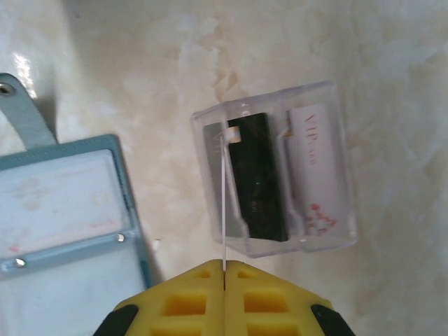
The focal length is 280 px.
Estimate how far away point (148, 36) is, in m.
0.20
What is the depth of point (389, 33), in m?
0.23
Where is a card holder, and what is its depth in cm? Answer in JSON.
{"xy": [306, 168], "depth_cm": 17.7}
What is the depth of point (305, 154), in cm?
17.6
